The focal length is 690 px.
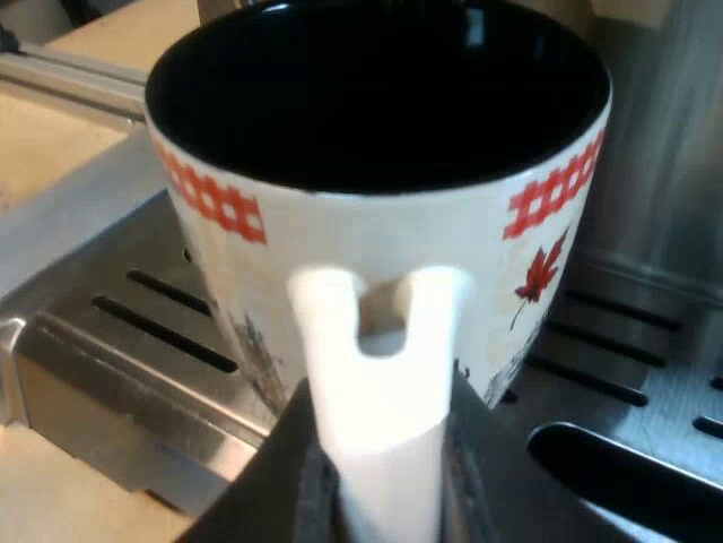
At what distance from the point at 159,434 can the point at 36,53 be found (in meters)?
0.438

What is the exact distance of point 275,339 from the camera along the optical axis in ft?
0.407

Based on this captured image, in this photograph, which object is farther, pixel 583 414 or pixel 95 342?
pixel 95 342

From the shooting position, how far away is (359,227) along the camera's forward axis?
102 millimetres

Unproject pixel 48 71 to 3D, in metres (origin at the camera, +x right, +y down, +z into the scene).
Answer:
(-0.230, -0.150, 0.495)

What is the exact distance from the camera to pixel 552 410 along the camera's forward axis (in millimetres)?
191

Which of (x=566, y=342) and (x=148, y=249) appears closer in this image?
(x=566, y=342)

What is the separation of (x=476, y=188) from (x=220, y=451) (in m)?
0.124

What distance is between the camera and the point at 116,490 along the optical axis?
0.826 feet

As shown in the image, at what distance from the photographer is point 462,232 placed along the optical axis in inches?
4.20

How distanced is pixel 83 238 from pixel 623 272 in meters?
0.207

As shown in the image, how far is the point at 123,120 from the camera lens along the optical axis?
17.43 inches

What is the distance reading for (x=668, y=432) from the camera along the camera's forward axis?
0.182 metres

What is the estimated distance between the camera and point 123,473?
8.42 inches

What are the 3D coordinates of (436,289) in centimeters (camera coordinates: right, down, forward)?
(1.0, 0.1, 10.7)

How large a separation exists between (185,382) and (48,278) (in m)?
0.087

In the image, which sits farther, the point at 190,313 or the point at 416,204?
the point at 190,313

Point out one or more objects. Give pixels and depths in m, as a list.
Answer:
- mug [373, 136]: 0.182 m
